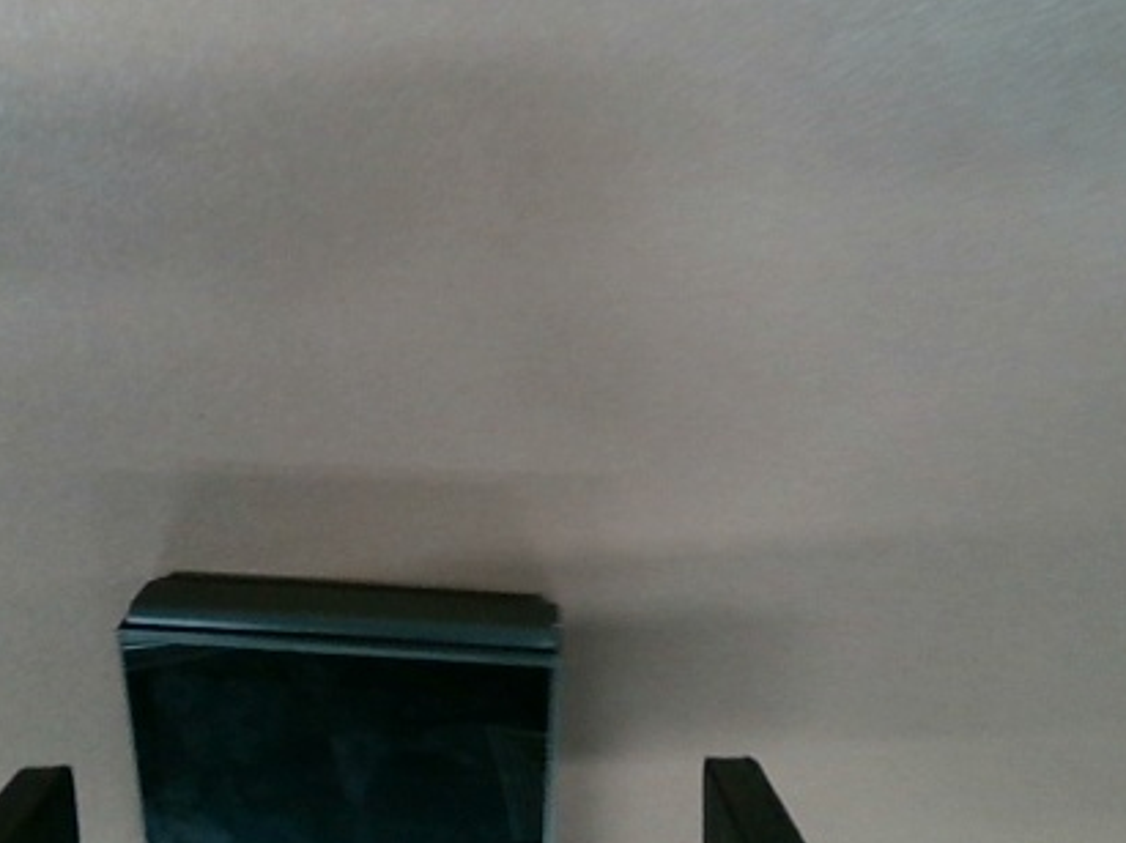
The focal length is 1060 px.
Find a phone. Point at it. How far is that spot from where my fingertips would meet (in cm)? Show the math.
Where the fingertips would meet: pixel (391, 781), depth: about 16.4 cm
Phone: pixel (341, 740), depth: about 16.8 cm
Ahead = object depth - fingertip depth = 16.8 - 16.4 = 0.4 cm
Right of the fingertips: about -0.8 cm
Down from the fingertips: about -0.5 cm
Total distance = sqrt(ahead^2 + right^2 + down^2) = sqrt(0.4^2 + (-0.8)^2 + (-0.5)^2) = 1.0 cm
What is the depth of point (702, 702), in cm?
17.9
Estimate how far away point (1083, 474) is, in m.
0.160
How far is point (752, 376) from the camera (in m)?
0.160
